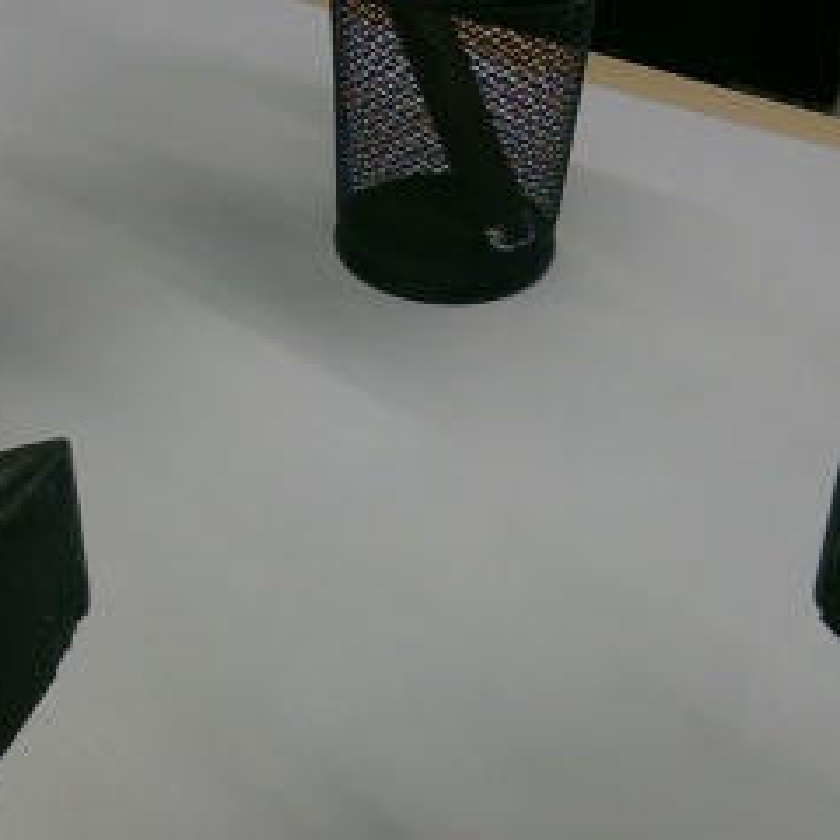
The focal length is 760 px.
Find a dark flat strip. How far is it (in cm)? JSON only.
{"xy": [453, 106], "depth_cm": 21.6}
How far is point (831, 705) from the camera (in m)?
0.166
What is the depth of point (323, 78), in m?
0.402
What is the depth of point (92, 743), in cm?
15.8
